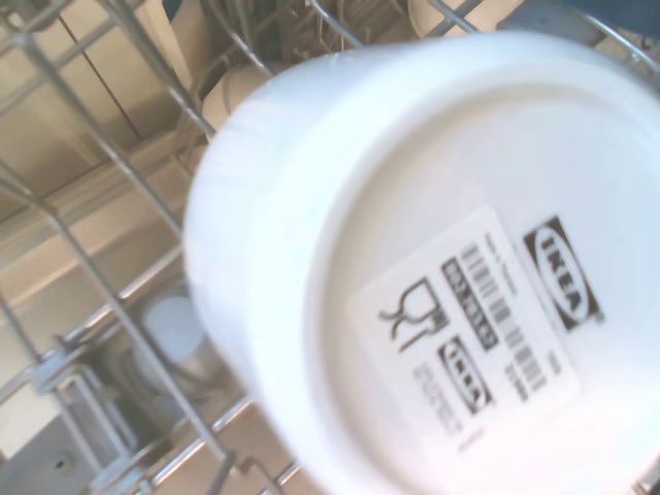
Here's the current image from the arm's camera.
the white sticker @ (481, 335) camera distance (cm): 10.1
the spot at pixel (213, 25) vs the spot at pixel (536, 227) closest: spot at pixel (536, 227)
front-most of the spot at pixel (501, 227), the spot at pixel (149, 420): spot at pixel (501, 227)
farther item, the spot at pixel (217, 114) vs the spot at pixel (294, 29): spot at pixel (294, 29)
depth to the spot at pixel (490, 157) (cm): 9.8
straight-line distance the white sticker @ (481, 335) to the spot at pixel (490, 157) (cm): 2.9
